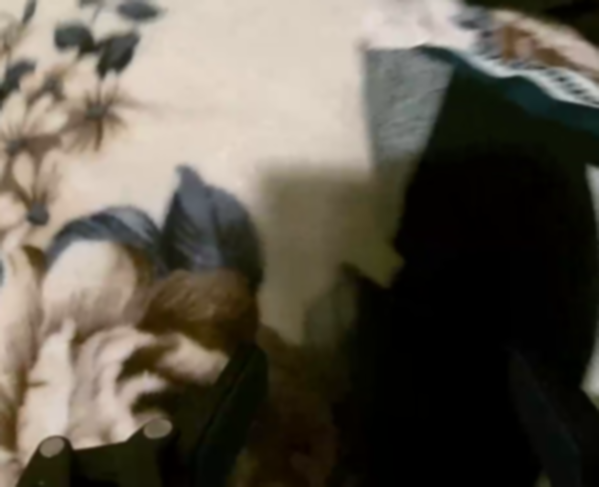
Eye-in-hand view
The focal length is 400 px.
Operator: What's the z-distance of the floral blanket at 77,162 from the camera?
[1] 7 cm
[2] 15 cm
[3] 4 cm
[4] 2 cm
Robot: [2] 15 cm
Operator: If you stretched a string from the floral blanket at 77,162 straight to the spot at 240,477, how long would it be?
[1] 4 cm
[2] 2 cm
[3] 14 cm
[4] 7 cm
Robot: [3] 14 cm
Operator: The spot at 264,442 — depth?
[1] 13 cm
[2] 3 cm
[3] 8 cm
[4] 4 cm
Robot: [1] 13 cm
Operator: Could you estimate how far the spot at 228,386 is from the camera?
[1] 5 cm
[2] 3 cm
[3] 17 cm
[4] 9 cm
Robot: [4] 9 cm
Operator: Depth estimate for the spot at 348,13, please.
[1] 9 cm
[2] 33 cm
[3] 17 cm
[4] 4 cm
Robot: [3] 17 cm
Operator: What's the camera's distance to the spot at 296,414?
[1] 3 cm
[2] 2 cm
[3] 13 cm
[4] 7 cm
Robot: [3] 13 cm
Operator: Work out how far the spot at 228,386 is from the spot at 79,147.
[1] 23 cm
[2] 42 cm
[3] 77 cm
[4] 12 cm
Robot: [4] 12 cm
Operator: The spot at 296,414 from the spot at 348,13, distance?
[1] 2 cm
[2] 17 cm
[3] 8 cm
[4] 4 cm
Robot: [2] 17 cm
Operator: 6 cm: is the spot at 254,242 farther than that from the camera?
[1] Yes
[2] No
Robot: [1] Yes
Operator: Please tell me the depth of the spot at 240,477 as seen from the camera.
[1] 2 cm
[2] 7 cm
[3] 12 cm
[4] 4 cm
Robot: [3] 12 cm
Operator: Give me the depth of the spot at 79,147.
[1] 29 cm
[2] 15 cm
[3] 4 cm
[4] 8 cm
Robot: [2] 15 cm
